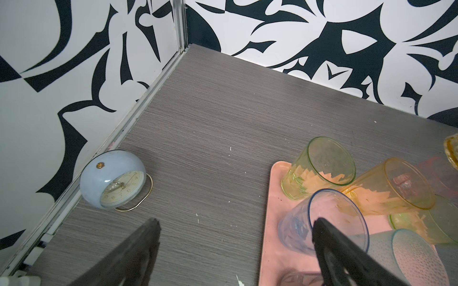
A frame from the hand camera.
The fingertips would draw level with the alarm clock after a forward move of 13 cm.
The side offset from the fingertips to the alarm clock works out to 18 cm to the left.
